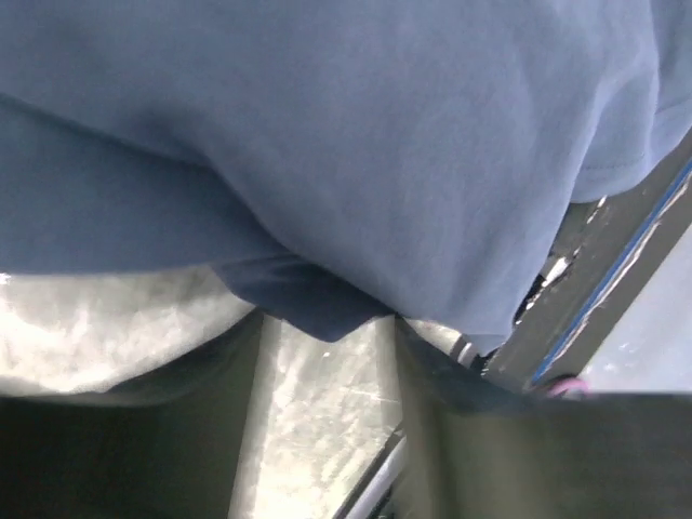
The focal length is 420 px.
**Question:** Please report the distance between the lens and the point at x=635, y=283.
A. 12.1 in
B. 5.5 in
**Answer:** A

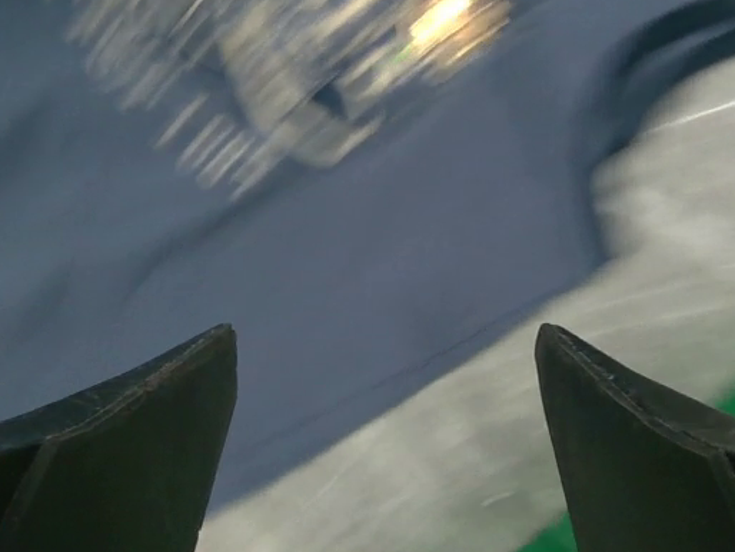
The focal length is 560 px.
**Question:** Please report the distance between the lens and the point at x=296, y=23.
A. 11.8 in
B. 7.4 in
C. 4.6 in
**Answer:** A

